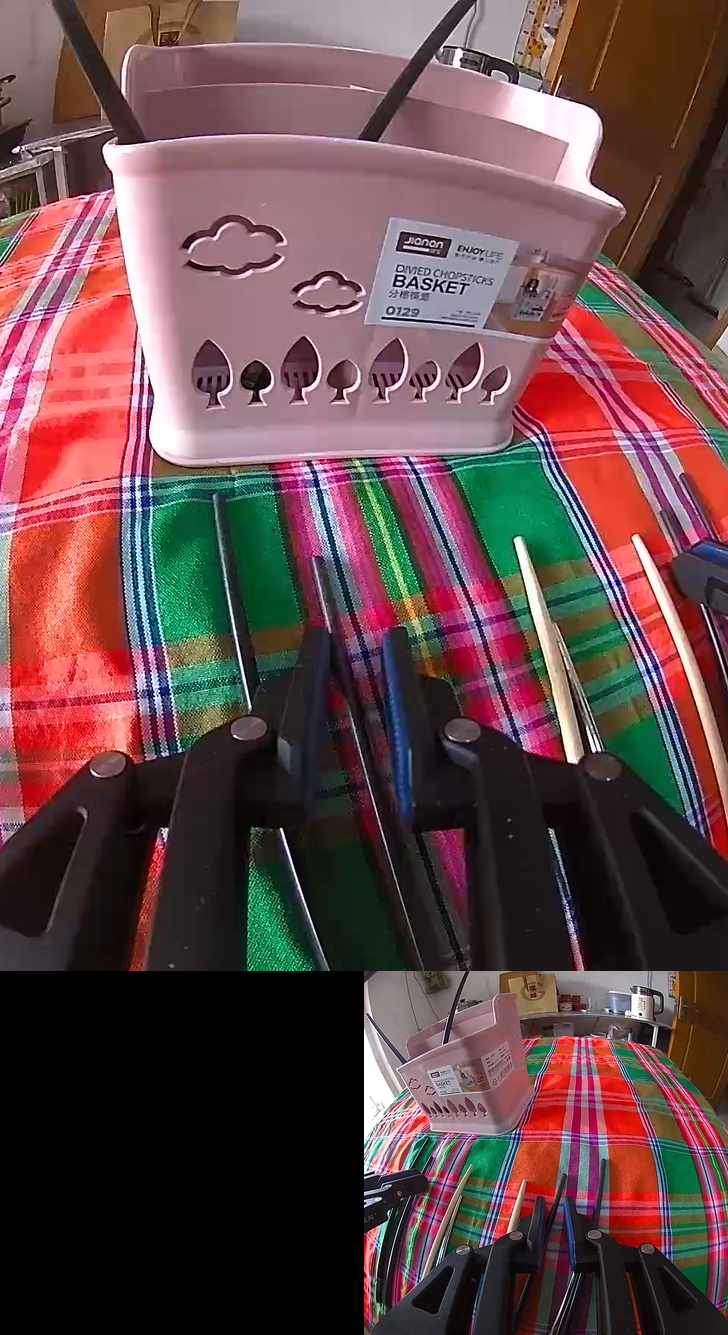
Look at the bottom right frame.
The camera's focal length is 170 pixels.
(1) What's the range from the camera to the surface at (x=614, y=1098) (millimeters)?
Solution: Somewhere near 196 mm.
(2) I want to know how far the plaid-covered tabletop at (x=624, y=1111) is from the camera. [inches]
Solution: It's 7.0 in away.
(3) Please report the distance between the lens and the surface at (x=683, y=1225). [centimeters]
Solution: Its depth is about 9.4 cm.
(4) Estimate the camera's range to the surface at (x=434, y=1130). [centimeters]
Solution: About 20.9 cm.
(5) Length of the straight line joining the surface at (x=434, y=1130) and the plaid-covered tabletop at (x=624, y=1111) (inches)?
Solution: Just about 9.9 in.
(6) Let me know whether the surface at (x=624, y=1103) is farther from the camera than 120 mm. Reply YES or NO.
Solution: YES
